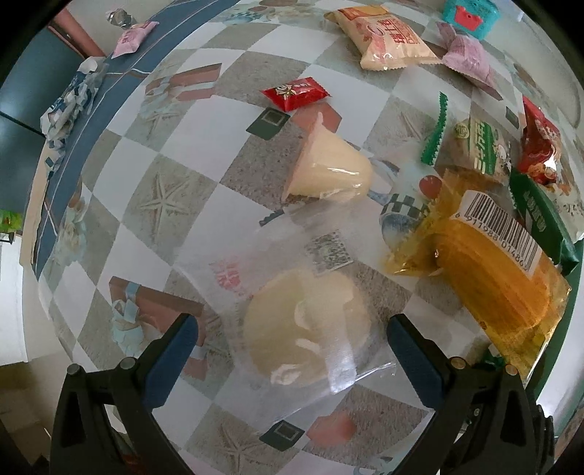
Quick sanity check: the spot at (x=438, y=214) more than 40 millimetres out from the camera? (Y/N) Y
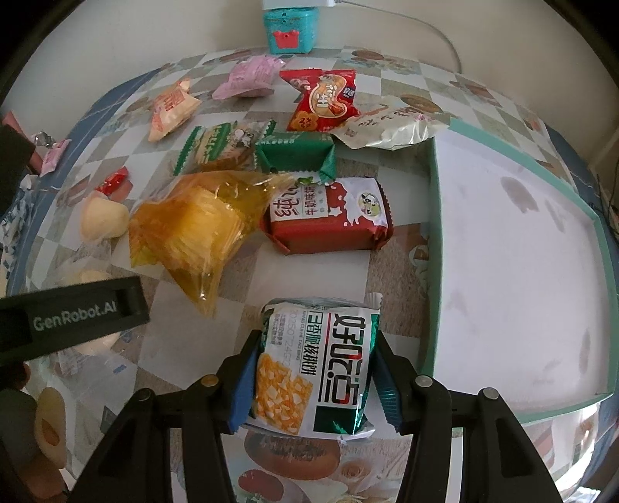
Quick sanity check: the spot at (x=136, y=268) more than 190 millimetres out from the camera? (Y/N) N
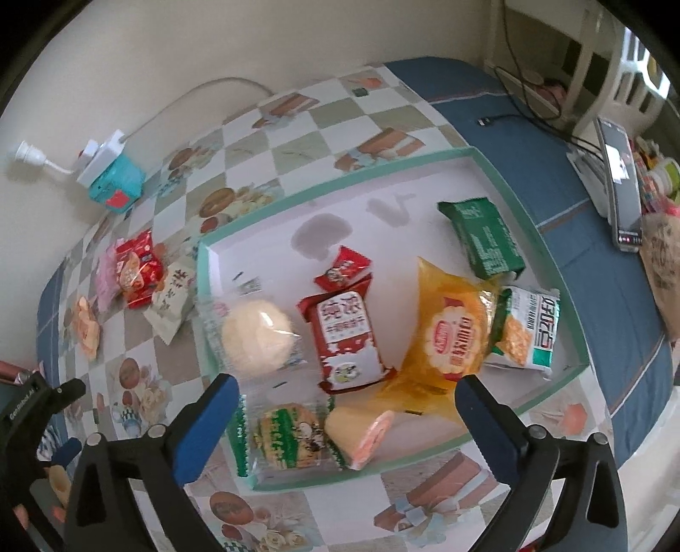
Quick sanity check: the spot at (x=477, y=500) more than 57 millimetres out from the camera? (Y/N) Y
